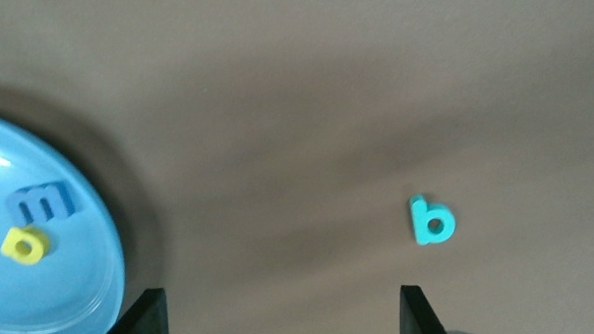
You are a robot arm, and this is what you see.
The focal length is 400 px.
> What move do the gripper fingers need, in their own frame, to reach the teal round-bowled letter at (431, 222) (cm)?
right by 8.7, up by 0.6, forward by 8.5
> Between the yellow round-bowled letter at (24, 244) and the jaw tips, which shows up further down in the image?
the jaw tips
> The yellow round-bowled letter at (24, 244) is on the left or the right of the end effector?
left
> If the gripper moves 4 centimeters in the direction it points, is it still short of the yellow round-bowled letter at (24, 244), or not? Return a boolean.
true
